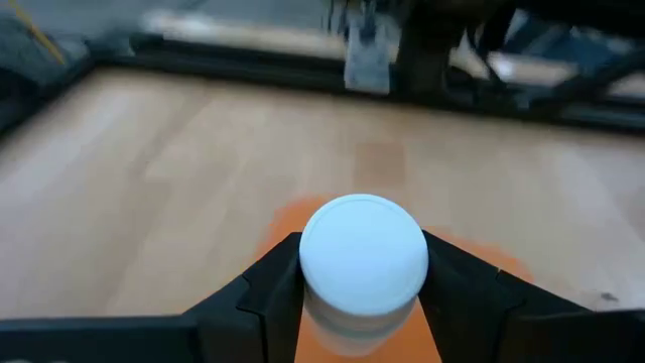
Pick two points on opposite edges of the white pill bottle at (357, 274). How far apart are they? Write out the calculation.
Physical span ~ 3.3 cm
Edges: (306, 280), (427, 267)
Span in the image = sqrt((427 - 306)**2 + (280 - 267)**2) = 122 px
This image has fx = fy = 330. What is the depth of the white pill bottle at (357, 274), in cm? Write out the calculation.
Distance from the camera = focal length * physical span / span in the image = 330 * 3.3 / 122 = 8.9 cm
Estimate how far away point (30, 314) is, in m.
0.19
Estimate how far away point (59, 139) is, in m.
0.29
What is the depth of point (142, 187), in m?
0.26
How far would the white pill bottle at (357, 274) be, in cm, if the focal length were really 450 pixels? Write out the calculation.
Distance from the camera = focal length * physical span / span in the image = 450 * 3.3 / 122 = 12.2 cm
